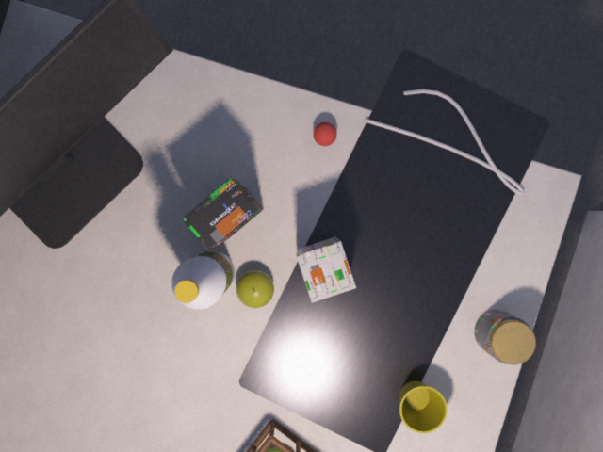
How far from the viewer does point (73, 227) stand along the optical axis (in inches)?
51.77

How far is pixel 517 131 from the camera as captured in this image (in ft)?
4.33

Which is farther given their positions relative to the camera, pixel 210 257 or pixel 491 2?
pixel 491 2

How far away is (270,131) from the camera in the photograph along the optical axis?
1322mm

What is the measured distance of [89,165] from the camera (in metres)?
1.31

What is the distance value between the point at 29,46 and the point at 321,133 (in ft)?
1.68

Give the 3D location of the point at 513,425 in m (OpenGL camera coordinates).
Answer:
(0.526, -0.495, -1.952)

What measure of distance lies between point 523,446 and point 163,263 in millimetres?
1057

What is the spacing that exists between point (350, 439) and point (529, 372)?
0.78m

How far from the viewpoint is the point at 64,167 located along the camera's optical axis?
1.30 metres

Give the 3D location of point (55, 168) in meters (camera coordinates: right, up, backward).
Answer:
(-0.396, 0.093, -1.262)

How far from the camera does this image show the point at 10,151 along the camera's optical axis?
3.301 ft

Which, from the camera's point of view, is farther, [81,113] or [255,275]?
[255,275]

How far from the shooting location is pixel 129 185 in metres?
1.32

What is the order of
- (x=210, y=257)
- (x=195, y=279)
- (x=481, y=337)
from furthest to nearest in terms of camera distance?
(x=481, y=337) > (x=210, y=257) > (x=195, y=279)

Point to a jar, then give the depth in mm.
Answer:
(505, 337), 1214 mm

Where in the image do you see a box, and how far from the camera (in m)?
(222,214), 1.142 m

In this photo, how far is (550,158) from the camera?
1937 mm

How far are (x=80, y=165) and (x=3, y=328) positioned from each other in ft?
1.00
